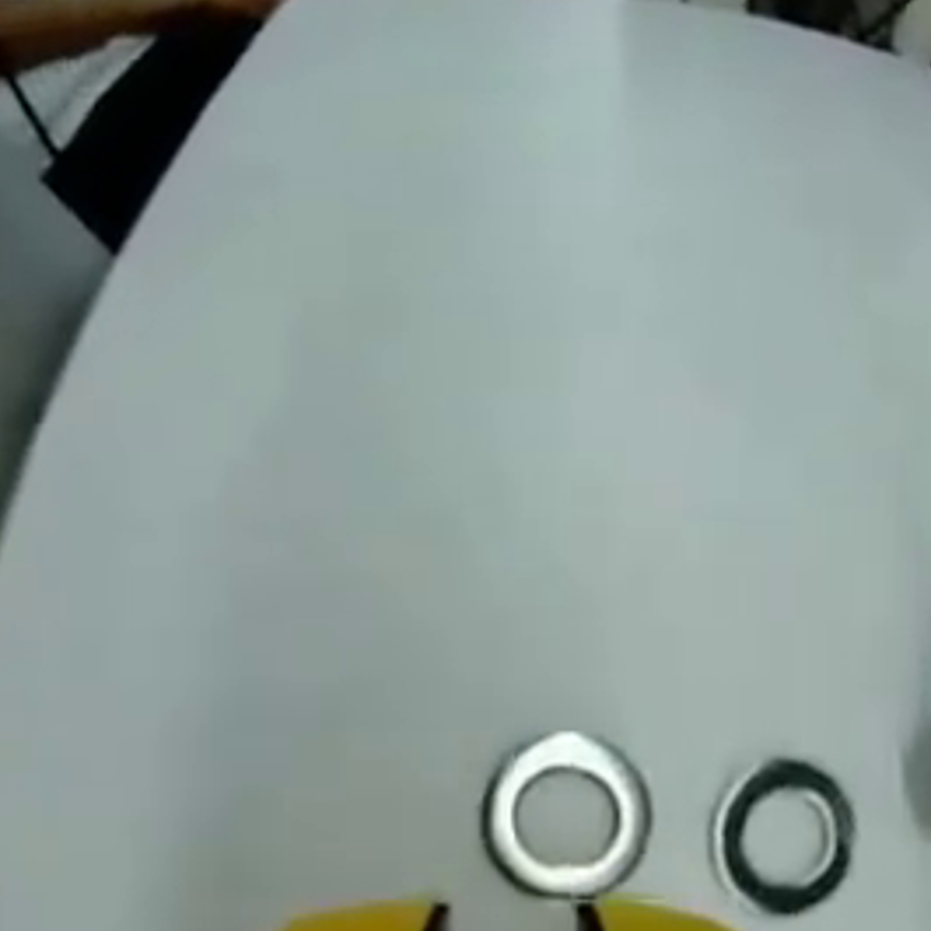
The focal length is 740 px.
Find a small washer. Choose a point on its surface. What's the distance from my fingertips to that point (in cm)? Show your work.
Where the fingertips would meet: at (507, 917), depth ~ 12.5 cm
Small washer: at (565, 754), depth ~ 15.4 cm
Forward = object depth - fingertip depth = 15.4 - 12.5 = 2.9 cm
Right of the fingertips ~ 1.3 cm
Down from the fingertips ~ -2.4 cm
Straight-line distance = sqrt(forward**2 + right**2 + down**2) = sqrt(2.9**2 + 1.3**2 + (-2.4)**2) = 4.0 cm
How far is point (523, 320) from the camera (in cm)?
20.3
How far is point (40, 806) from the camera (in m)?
0.15
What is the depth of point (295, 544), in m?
0.17
